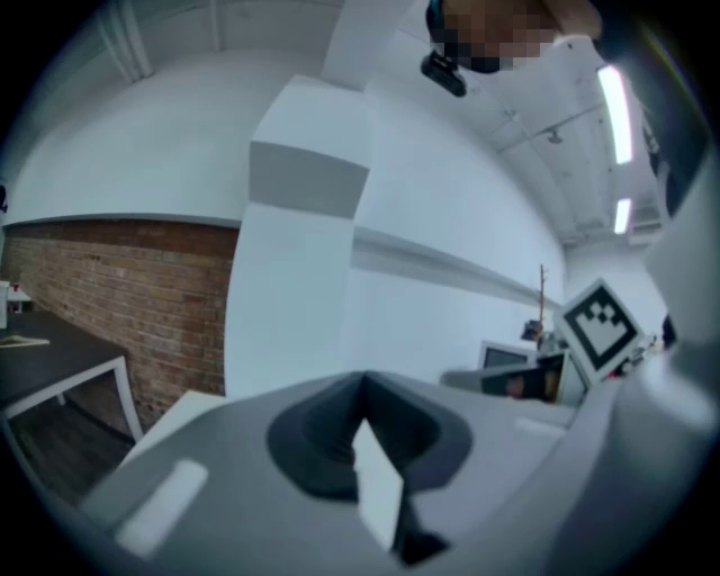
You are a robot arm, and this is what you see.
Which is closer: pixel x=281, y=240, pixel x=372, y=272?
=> Pixel x=281, y=240.
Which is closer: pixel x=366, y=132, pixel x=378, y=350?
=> Pixel x=366, y=132.
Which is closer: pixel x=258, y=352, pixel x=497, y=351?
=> Pixel x=258, y=352.
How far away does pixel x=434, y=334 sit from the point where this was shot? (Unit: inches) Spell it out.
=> Thirty-eight inches.
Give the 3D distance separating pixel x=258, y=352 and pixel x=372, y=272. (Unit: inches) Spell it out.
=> Twenty-four inches.
